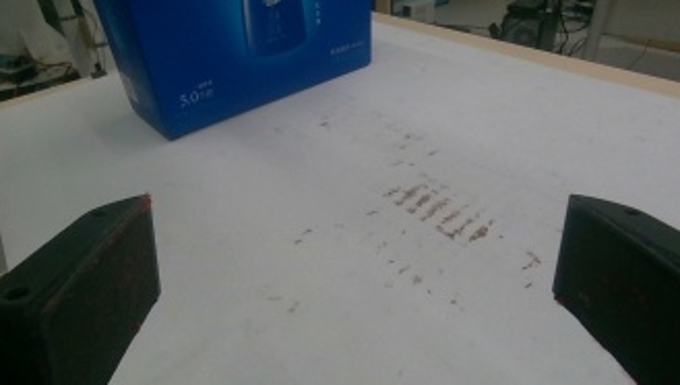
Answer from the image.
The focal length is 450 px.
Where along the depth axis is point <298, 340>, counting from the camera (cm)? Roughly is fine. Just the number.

22

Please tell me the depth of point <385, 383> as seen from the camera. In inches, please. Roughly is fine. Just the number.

8

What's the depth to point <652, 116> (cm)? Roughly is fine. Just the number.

36

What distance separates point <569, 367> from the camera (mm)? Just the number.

198

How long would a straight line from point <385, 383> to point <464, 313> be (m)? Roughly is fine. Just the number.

0.05

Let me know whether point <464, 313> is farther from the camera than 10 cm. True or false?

true

